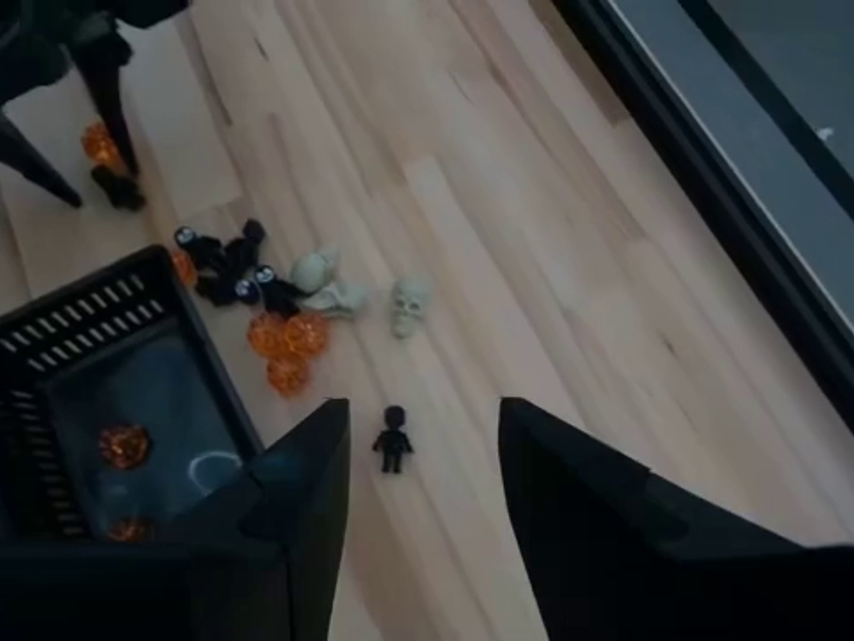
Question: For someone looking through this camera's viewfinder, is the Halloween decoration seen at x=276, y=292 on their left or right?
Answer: Left.

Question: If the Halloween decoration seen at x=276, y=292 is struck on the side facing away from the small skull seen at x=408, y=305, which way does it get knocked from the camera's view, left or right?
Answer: Right.

